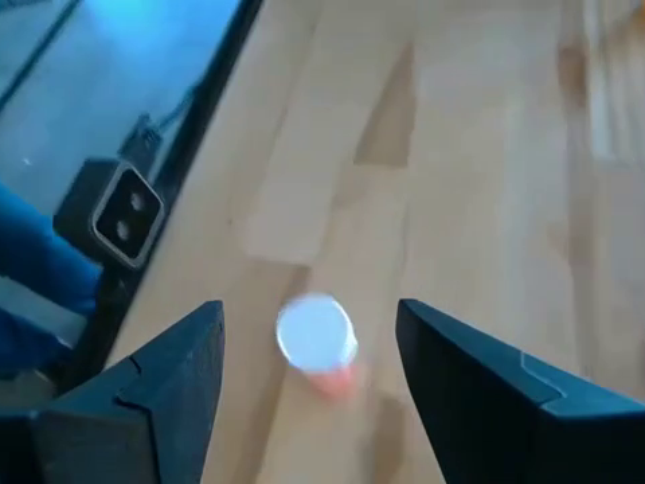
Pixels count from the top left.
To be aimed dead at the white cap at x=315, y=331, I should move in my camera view down.
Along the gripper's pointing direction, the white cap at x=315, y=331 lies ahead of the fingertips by 0.036 meters.
